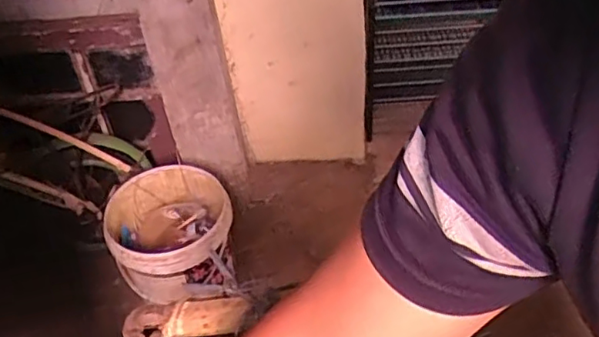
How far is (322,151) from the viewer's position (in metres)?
2.033

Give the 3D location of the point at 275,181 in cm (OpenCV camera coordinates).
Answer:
(-8.0, 4.4, 197.1)

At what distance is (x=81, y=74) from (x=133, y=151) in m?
0.260

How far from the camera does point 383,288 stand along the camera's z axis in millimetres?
329

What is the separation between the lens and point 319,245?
6.005 ft

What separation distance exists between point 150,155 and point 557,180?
63.01 inches

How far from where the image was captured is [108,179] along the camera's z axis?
174.1 centimetres

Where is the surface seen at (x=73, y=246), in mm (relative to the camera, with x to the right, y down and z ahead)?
(-679, 235, 1803)

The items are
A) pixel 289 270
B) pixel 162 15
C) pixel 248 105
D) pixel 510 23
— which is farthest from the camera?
pixel 248 105

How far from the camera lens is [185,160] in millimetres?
1693

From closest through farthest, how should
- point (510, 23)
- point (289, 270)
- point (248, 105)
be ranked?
1. point (510, 23)
2. point (289, 270)
3. point (248, 105)

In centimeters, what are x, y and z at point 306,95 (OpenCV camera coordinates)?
(2.3, -23.2, 191.6)

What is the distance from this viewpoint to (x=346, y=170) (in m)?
2.032

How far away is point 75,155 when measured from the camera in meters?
1.613

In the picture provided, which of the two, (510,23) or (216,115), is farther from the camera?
(216,115)

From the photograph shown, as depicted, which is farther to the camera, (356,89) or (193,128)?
(356,89)

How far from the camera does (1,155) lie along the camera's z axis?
5.024ft

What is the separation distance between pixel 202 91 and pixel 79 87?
34.1cm

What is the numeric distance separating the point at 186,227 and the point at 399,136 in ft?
2.957

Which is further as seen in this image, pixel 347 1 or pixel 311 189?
pixel 311 189

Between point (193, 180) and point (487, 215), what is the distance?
4.518ft

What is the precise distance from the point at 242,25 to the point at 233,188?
0.505 meters

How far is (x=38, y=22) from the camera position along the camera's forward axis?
149.5 centimetres
